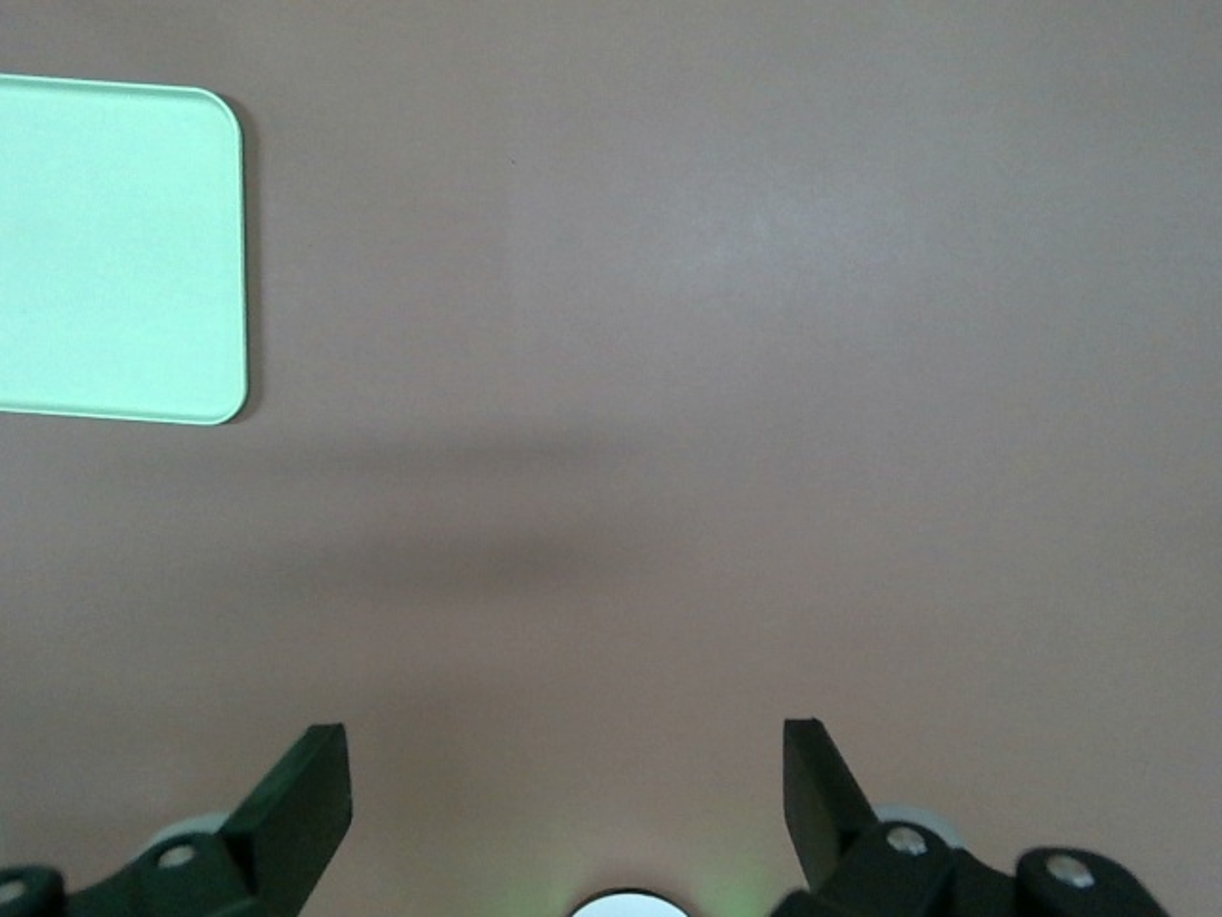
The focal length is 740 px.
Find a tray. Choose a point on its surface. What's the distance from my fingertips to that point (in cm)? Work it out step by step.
Where the fingertips would meet: pixel (567, 730), depth: about 16.4 cm
Tray: pixel (121, 172), depth: about 59.0 cm
Ahead = object depth - fingertip depth = 59.0 - 16.4 = 42.6 cm
Right of the fingertips: about -38.8 cm
Down from the fingertips: about -29.2 cm
Distance = sqrt(ahead^2 + right^2 + down^2) = sqrt(42.6^2 + (-38.8)^2 + (-29.2)^2) = 64.6 cm
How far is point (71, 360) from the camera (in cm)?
61.9
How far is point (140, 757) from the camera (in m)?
0.694
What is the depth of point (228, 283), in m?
0.604
